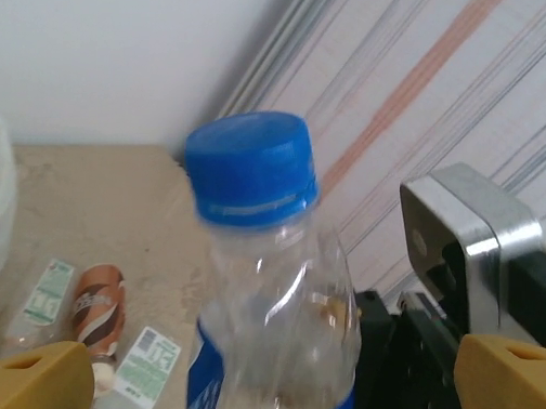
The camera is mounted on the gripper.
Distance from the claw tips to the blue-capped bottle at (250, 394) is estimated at 0.021 m.
